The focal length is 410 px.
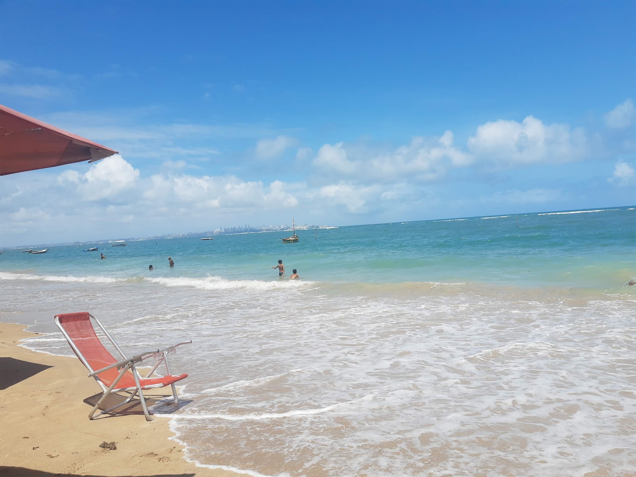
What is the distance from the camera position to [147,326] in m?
10.5

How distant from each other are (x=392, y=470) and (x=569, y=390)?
2954 mm

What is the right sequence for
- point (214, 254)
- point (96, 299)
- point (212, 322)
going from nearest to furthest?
point (212, 322), point (96, 299), point (214, 254)

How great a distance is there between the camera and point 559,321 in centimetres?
876

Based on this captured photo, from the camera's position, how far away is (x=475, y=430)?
405cm

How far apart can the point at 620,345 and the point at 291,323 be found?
255 inches

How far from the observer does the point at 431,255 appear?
2731cm

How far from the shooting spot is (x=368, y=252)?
34.9 metres

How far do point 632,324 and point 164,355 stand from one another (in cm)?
874

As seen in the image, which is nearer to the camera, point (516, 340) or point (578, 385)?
point (578, 385)

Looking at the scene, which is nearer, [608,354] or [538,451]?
[538,451]

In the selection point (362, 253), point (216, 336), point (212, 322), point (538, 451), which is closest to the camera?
point (538, 451)

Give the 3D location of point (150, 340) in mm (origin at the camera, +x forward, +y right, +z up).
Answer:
(8789, -3606, -2208)

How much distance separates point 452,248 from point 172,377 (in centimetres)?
3046

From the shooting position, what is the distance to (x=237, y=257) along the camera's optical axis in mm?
39781

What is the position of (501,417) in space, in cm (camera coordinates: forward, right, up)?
(434, 196, -190)

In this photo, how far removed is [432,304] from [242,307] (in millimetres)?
5705

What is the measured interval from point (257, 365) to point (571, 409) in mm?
4345

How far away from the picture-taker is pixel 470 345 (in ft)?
23.6

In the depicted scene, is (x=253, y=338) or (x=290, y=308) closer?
(x=253, y=338)

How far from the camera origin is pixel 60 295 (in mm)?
18453

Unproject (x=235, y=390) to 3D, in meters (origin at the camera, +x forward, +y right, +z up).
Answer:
(5.48, -1.10, -2.04)

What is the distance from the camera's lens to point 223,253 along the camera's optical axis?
5034 cm
